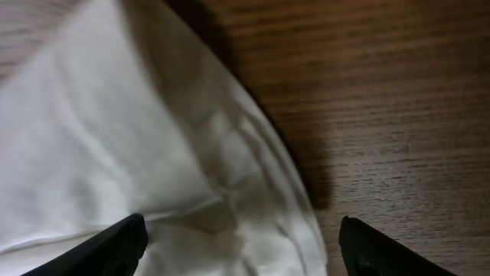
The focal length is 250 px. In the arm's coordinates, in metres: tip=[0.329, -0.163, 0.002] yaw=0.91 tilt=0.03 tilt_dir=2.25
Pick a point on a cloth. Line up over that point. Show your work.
Cloth: pixel (138, 134)
Going straight down, the gripper lands at: (242, 213)
Gap right in the image ~ -0.037 m
Gap up in the image ~ 0.036 m
Image right, in the arm's axes = (cos(yaw), sin(yaw)) = (cos(0.91), sin(0.91)) = (0.614, 0.790)
Image up, in the arm's axes = (-sin(yaw), cos(yaw)) = (-0.790, 0.614)
Move = gap right * image right + gap up * image up = -0.037 * (0.614, 0.790) + 0.036 * (-0.790, 0.614) = (-0.051, -0.007) m
Goal = tip + move = (0.329, -0.163) + (-0.051, -0.007) = (0.278, -0.170) m
Length of the move = sqrt((-0.051)**2 + (-0.007)**2) = 0.051 m
Lined up already (within 0.02 m)? 0.051 >= 0.02, so no
